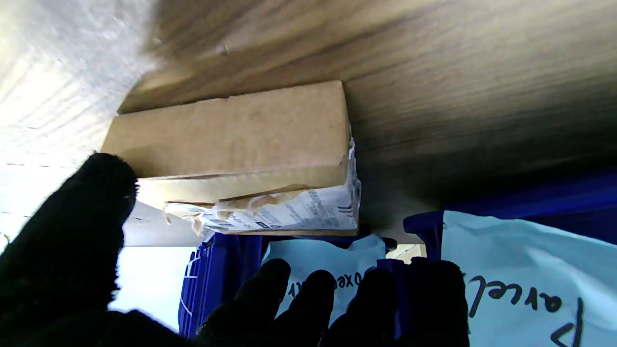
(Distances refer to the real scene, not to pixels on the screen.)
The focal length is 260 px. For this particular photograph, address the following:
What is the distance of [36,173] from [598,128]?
330 millimetres

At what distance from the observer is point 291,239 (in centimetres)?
24.9

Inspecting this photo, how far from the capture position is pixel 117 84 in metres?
0.10

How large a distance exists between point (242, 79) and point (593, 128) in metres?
0.14

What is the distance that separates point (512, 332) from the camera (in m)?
0.14

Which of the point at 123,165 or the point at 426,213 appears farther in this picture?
the point at 426,213

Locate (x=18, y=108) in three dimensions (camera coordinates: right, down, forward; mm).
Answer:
(-125, -31, 116)

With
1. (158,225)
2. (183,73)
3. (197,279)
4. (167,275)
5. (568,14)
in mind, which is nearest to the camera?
(568,14)

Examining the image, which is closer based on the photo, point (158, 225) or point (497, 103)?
point (497, 103)

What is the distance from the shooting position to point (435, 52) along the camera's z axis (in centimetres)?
7.6

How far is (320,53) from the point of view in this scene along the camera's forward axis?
0.08 m

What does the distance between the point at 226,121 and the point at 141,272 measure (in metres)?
0.80

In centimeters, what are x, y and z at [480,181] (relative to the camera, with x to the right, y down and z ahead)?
(10.9, 0.3, 15.4)

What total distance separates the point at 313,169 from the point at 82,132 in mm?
126

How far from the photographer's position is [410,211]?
21.6cm

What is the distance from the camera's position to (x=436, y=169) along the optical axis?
0.14 meters

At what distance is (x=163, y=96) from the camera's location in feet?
0.33

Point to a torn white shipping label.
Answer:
[289,214]
